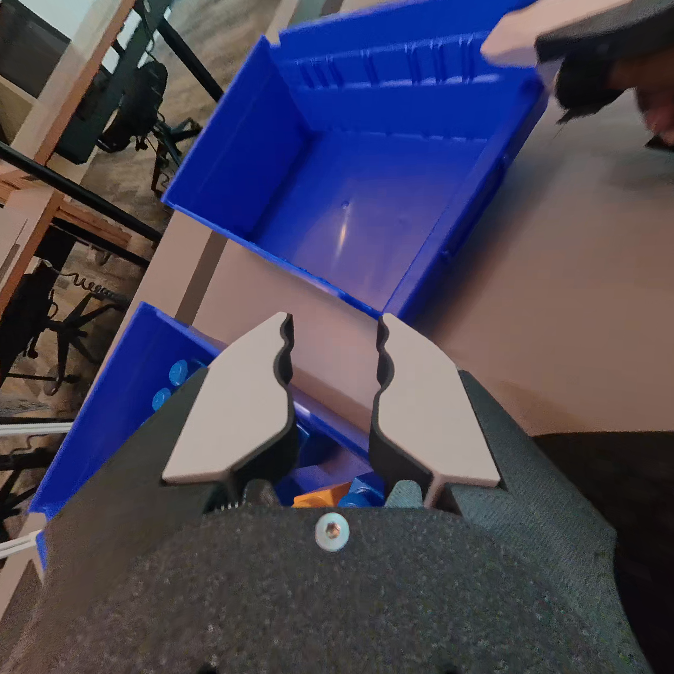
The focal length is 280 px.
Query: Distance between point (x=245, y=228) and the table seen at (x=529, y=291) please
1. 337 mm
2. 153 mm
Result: 1
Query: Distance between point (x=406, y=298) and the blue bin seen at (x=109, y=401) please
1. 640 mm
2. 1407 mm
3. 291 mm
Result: 3
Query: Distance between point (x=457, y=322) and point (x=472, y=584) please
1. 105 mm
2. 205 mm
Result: 2
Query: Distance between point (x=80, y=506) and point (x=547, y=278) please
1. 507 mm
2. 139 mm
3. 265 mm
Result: 3
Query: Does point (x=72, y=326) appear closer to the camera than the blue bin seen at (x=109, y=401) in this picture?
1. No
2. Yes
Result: 1
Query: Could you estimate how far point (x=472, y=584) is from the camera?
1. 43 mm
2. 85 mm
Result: 1
